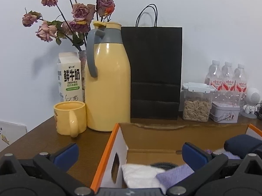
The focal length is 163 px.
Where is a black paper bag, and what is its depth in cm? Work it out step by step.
Location: (156, 71)
Edges: (150, 118), (152, 26)
Span in the image = sqrt((152 - 150)^2 + (118 - 26)^2) = 92 px
True span: about 32.9 cm
Depth = focal length * true span / span in the image = 163 * 32.9 / 92 = 58.3 cm
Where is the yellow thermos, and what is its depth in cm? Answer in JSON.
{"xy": [107, 82], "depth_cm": 43.4}
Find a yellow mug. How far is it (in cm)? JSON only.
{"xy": [70, 118], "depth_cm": 38.9}
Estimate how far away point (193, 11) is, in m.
0.571
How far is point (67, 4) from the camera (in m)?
0.626
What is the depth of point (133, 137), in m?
0.351
